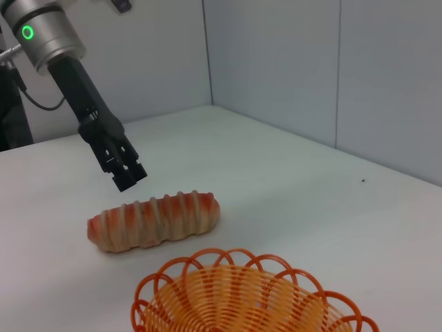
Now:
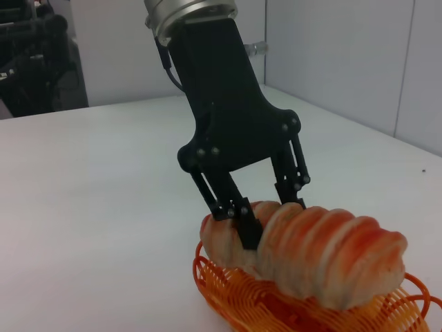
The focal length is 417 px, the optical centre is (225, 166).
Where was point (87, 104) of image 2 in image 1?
[32, 141]
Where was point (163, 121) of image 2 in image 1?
hidden
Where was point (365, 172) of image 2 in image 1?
[309, 187]
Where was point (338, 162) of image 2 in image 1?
[283, 180]
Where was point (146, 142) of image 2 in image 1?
[92, 177]
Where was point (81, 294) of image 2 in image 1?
out of view
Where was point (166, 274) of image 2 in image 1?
[111, 318]
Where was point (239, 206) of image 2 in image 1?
moved
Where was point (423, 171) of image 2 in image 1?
[362, 180]
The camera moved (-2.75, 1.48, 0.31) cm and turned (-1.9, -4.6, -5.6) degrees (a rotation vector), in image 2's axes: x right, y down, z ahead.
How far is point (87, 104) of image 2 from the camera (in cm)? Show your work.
Match in image 1: (32, 141)
Lens distortion: small
Corrected for the turn = (32, 141) rotated by (1.9, 4.6, 5.6) degrees = (75, 112)
Shift in x = 75 − 87 = -12 px
Pixels from centre = 75 − 225 = -150 px
Depth = (focal length × move right − pixels from centre × move ahead) ÷ shift = (417 × (-2.75) − (-150) × 0.31) ÷ (-12) = (-1146.75 − (-46.5)) ÷ (-12) = -1100.25 ÷ (-12) = 91.7 cm
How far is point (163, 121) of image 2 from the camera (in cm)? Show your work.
Match in image 1: hidden, so can't triangulate
Estimated depth ≈ 77.3 cm
